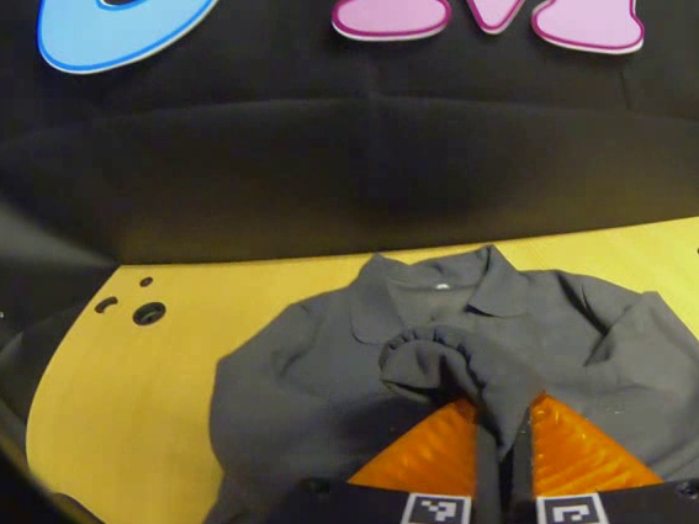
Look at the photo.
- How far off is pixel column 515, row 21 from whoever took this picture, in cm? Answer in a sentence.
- Pixel column 515, row 21 sits about 30.7 centimeters away.
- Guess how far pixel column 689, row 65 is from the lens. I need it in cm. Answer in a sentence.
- Pixel column 689, row 65 sits about 30.0 centimeters away.
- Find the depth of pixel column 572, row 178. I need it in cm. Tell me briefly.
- About 45.1 centimeters from the camera.
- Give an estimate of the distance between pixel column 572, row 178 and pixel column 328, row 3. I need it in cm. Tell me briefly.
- Around 39.7 centimeters.
